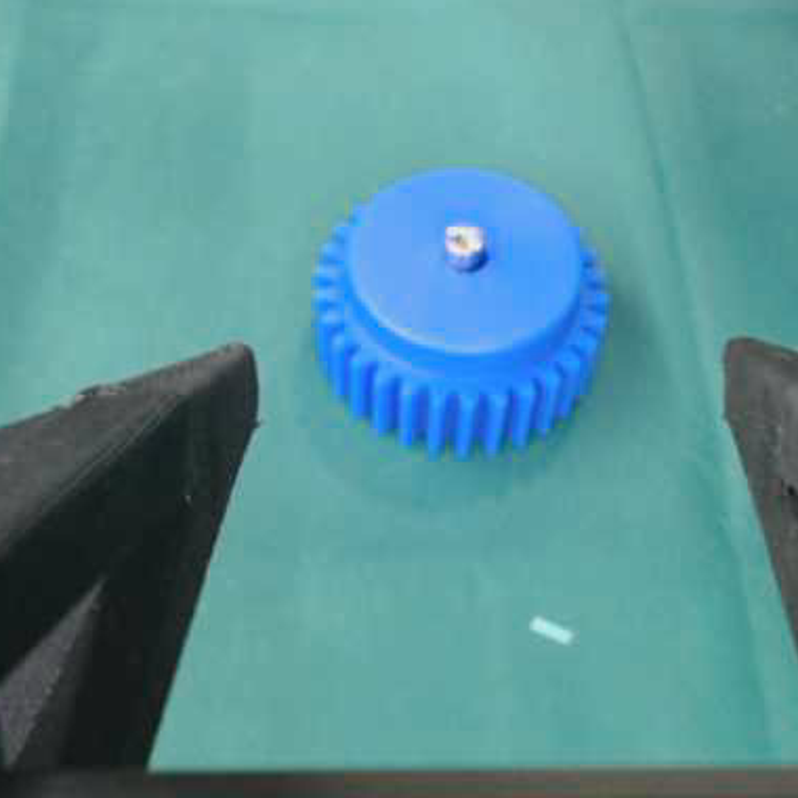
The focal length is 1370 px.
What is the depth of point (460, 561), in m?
0.40
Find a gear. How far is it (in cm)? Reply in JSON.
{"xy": [458, 288], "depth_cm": 41.1}
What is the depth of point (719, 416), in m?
0.44
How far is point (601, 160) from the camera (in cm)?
50.3
